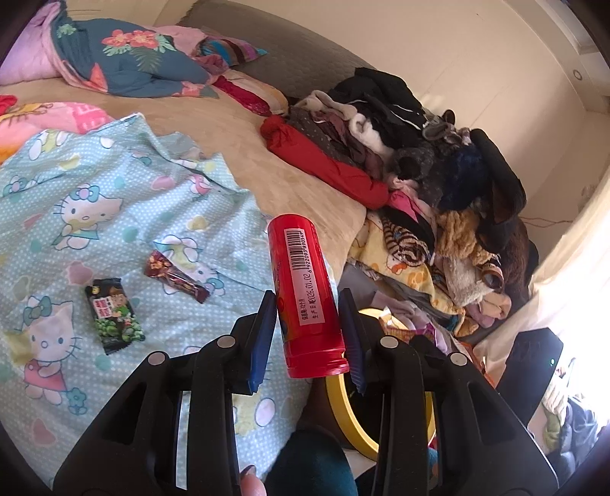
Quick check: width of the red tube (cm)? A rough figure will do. 3 centimetres
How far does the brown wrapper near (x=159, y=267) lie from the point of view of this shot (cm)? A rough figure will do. 23 centimetres
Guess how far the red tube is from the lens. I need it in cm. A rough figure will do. 10 centimetres
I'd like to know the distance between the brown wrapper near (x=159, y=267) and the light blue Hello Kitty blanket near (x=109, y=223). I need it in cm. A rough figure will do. 9 centimetres
